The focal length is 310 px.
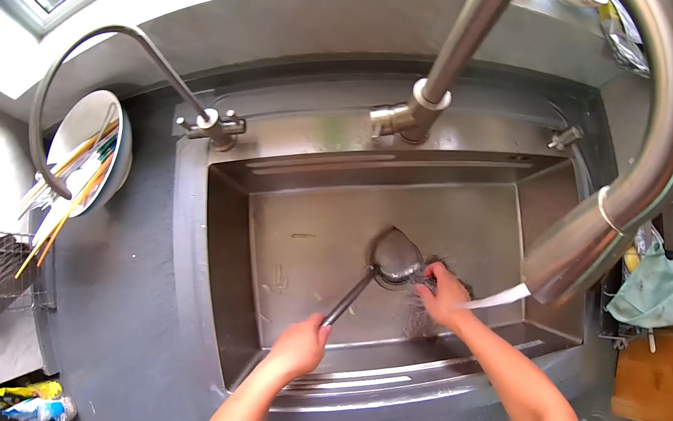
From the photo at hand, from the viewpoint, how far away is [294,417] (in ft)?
1.289

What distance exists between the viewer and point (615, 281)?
33.8 centimetres

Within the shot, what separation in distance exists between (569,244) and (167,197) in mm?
499

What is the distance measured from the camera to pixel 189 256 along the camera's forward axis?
0.418m

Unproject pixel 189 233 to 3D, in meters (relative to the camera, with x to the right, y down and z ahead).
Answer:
(-0.223, 0.029, 0.421)

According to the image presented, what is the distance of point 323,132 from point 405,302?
37.8 cm

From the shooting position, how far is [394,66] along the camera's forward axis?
437mm

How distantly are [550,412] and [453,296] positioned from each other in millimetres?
265

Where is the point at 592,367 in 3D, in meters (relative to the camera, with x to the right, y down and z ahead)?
(0.487, 0.300, 0.377)

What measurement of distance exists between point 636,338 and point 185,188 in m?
0.842

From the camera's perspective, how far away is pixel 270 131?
487 millimetres

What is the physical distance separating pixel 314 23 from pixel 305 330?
1.387 feet

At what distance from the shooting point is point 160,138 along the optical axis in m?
0.450

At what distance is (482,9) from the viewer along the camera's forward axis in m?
0.171

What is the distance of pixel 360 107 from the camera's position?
458 millimetres

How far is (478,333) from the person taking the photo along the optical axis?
402 mm

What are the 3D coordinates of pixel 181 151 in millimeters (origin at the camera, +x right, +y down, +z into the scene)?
(-251, -98, 441)
